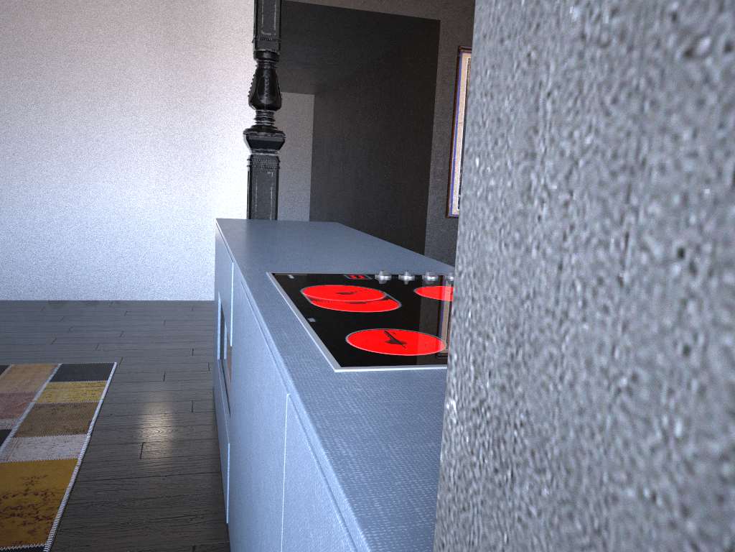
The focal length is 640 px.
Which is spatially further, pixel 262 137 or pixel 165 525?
pixel 262 137

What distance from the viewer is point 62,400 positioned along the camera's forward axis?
2870mm

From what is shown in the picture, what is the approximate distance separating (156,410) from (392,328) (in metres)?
2.15

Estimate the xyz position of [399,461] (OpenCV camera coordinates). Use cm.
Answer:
(3, 15, 54)

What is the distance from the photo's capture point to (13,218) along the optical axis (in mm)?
4782

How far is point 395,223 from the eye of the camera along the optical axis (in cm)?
650

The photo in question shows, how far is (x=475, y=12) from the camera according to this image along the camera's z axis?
0.24 metres

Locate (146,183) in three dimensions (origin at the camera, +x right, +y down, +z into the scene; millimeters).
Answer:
(-1734, -755, 4985)

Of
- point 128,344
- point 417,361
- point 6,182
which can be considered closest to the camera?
point 417,361

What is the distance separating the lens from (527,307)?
20 centimetres

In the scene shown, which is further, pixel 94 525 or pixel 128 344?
pixel 128 344

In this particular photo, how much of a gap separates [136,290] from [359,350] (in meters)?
4.61

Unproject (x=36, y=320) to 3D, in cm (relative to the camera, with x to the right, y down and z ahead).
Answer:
(-224, 27, 431)

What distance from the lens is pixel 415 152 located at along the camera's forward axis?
19.5 feet

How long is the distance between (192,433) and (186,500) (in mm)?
557

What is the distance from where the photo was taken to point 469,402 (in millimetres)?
238

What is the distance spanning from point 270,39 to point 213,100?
1960 millimetres

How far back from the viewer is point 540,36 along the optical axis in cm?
19

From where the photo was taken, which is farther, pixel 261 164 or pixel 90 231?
pixel 90 231

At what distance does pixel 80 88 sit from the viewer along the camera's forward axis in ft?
15.6

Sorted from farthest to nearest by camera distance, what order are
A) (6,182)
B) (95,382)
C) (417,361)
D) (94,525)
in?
1. (6,182)
2. (95,382)
3. (94,525)
4. (417,361)

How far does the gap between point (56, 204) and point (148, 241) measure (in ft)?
2.34

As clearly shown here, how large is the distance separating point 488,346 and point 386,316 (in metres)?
0.87
